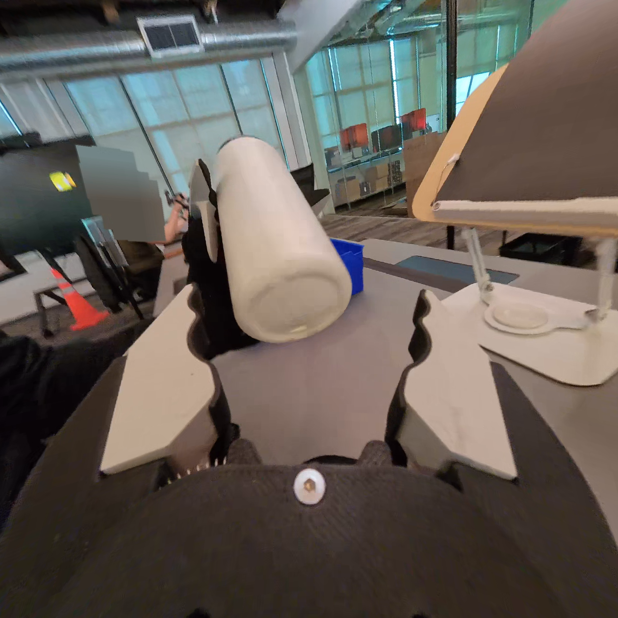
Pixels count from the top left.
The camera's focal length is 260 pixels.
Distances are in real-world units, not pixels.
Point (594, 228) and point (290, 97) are 570.0 cm apart.
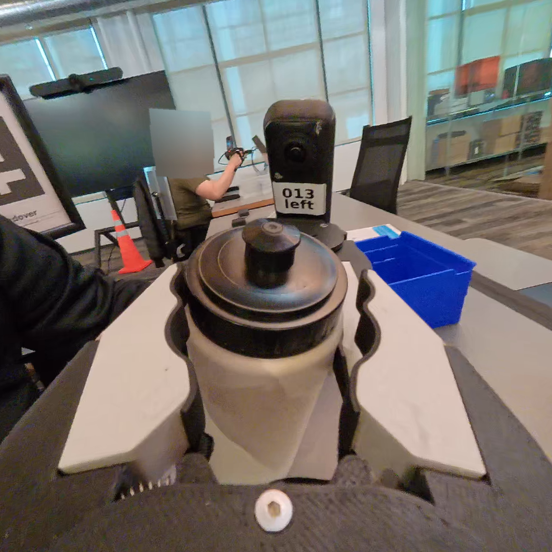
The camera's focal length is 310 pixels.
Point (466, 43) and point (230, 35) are 331.8 cm apart.
